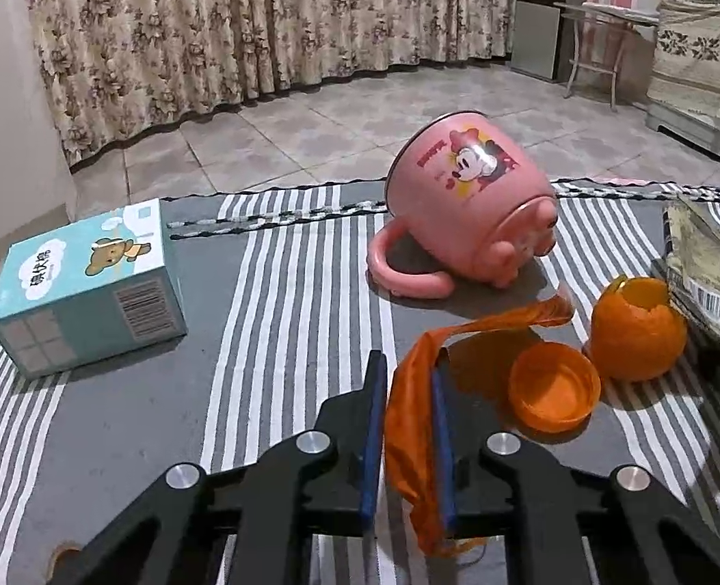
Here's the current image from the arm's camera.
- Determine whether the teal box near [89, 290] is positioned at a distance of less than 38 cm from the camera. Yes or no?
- yes
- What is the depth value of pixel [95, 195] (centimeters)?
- I'd estimate 138.5 cm.
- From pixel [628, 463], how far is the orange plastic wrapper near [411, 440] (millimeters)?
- It comes to 104 mm.
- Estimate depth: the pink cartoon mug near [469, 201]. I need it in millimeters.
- 182 mm or so.
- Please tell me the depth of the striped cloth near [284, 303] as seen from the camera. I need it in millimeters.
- That's 218 mm.
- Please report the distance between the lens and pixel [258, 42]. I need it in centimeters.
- Depth: 176.0 cm.
